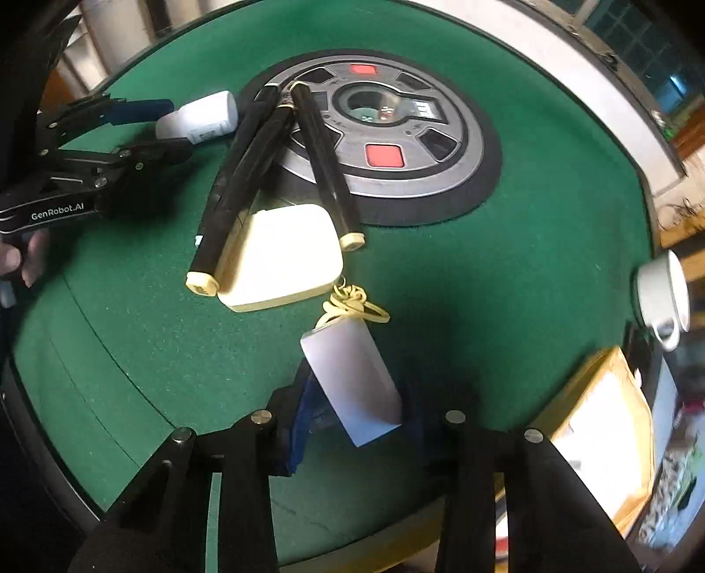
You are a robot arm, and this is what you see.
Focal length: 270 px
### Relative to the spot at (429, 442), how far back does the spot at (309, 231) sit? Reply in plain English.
Close to 5.1 cm.

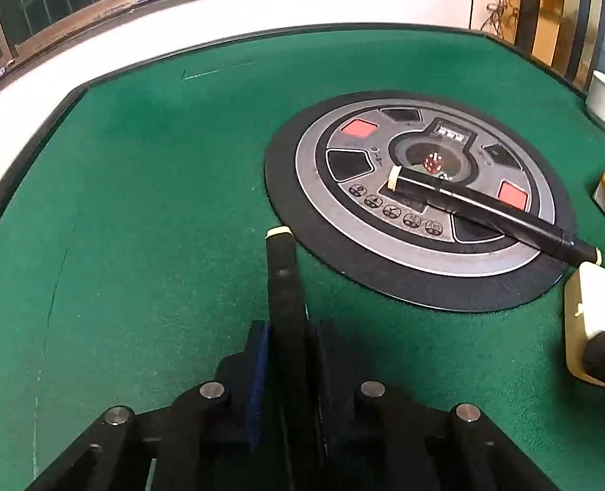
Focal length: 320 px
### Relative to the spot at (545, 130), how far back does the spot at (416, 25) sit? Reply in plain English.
Close to 26.1 cm.

